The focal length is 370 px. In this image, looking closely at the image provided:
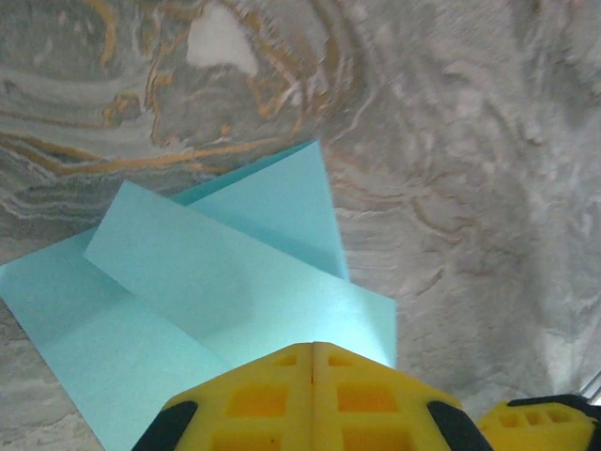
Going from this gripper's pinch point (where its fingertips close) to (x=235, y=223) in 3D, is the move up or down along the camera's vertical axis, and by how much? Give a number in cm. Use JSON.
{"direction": "up", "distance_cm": 3.6}

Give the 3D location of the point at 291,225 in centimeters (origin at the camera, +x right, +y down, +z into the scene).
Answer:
(-0.5, 0.0, 12.9)

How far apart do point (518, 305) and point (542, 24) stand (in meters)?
0.186

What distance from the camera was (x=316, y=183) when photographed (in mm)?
133

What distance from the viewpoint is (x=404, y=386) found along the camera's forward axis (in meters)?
0.068

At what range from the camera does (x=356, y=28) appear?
132 mm

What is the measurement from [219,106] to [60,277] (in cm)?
6.1

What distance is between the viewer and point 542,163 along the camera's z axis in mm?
249

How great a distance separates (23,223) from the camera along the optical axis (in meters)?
0.084

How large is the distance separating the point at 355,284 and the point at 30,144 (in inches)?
4.68

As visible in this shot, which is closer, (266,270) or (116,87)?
(116,87)

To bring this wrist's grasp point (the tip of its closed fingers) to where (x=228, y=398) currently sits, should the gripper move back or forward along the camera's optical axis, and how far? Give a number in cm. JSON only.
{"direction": "back", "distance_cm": 2.6}

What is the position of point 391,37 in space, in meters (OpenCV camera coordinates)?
(0.034, -0.074, 0.143)

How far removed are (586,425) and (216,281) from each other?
194mm

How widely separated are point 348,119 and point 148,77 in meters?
0.071

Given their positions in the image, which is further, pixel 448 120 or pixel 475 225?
pixel 475 225

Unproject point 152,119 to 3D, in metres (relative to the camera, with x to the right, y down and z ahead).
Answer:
(-0.040, -0.028, 0.096)

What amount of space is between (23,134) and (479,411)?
299mm

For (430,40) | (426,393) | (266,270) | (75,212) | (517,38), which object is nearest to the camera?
(426,393)

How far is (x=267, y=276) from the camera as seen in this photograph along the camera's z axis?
119 millimetres

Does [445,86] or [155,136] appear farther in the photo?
[445,86]

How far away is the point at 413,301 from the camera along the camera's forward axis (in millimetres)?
184

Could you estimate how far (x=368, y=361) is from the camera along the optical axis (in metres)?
0.078

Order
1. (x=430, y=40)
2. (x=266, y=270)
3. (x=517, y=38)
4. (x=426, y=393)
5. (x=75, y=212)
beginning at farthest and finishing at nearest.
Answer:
(x=517, y=38)
(x=430, y=40)
(x=266, y=270)
(x=75, y=212)
(x=426, y=393)

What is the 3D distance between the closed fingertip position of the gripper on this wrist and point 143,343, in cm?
4.9

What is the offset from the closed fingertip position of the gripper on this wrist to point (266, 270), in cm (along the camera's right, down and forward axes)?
(-1.4, -2.1, 2.5)

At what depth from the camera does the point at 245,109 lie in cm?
11.2
